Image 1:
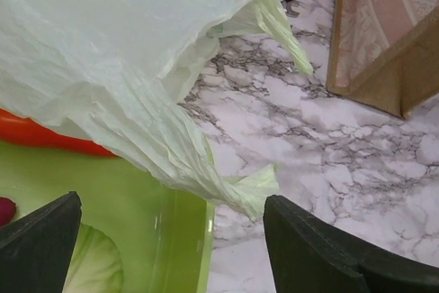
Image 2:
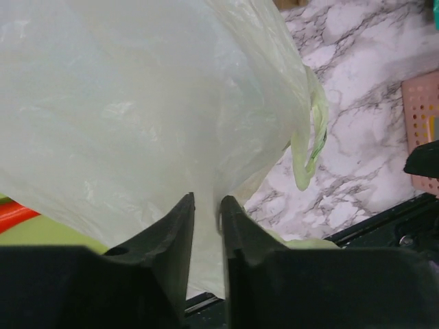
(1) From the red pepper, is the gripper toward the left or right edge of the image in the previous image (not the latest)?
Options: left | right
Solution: right
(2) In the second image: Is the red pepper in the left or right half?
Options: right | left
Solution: left
